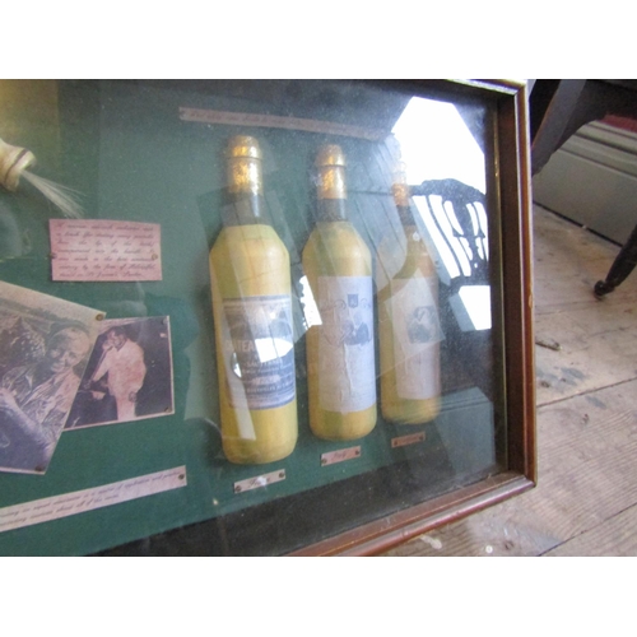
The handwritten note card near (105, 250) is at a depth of 280 mm.
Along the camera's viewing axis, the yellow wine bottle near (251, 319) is 289 mm out.
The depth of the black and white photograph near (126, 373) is 286 mm.
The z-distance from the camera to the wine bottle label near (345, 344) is 311 mm.
